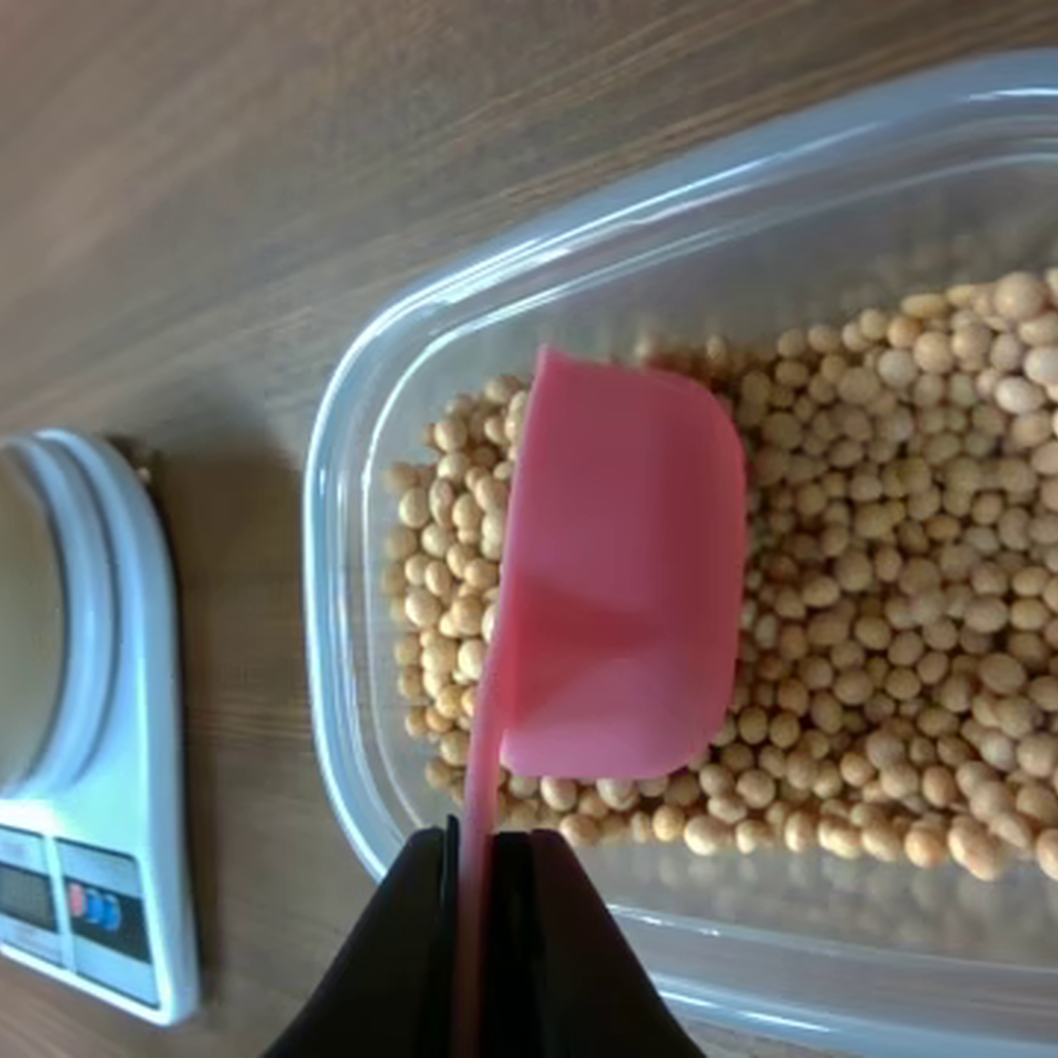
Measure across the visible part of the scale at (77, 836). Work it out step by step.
Real size ~ 21.8 cm
Opposite edges: (54, 429), (91, 995)
Apparent size = sqrt((91 - 54)**2 + (995 - 429)**2) = 567 px
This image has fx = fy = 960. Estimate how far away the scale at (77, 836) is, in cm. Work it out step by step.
Depth = focal length * real size / apparent size = 960 * 21.8 / 567 = 36.9 cm
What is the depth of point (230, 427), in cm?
33.3
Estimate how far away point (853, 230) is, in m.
0.135
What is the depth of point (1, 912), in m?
0.413
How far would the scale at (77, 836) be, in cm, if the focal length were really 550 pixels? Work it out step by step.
Depth = focal length * real size / apparent size = 550 * 21.8 / 567 = 21.1 cm
